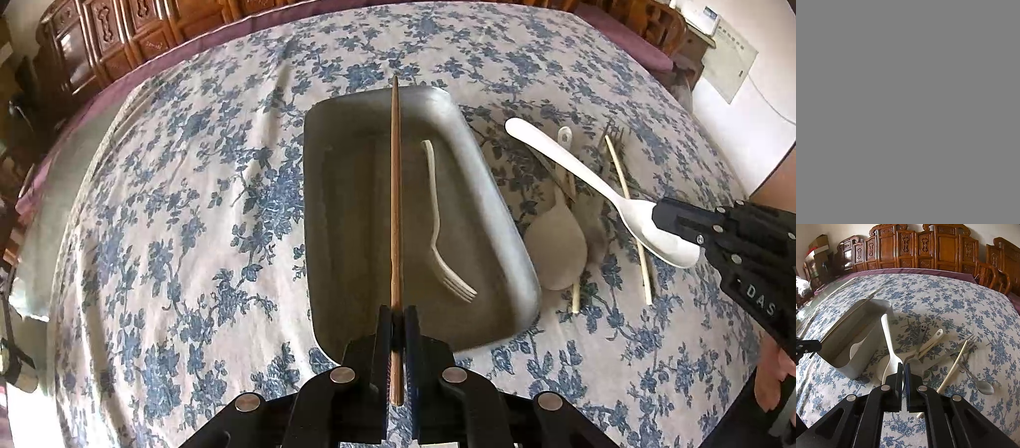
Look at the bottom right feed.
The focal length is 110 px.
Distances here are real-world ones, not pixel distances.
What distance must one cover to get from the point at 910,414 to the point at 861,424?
0.469 feet

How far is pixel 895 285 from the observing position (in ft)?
1.541

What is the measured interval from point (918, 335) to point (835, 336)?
217 mm

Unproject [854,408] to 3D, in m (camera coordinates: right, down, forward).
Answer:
(-0.034, 0.047, 0.053)

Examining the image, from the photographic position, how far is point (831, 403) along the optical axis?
0.510ft

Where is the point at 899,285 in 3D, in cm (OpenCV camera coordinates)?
(-3.8, -23.5, 46.9)

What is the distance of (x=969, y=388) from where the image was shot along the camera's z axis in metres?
0.169

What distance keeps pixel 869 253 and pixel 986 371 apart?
1652 millimetres

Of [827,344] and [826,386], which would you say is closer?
[826,386]

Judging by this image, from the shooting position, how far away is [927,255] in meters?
0.956

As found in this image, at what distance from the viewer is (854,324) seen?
303mm

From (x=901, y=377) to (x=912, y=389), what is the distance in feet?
0.064

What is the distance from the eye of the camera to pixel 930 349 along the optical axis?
23.5 cm

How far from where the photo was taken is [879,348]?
0.245 m

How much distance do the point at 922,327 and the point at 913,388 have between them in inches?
8.28

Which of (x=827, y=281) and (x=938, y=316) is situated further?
(x=827, y=281)

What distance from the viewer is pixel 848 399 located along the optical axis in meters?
0.058

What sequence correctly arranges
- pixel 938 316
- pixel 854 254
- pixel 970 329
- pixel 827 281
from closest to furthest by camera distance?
pixel 970 329, pixel 938 316, pixel 854 254, pixel 827 281

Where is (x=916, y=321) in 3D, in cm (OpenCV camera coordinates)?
(2.3, -4.0, 29.8)

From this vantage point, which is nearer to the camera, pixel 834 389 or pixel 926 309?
pixel 834 389

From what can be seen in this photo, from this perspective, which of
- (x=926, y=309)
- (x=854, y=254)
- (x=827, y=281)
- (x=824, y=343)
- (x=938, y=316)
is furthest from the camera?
(x=827, y=281)

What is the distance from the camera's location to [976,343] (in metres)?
0.235

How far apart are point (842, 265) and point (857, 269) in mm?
396
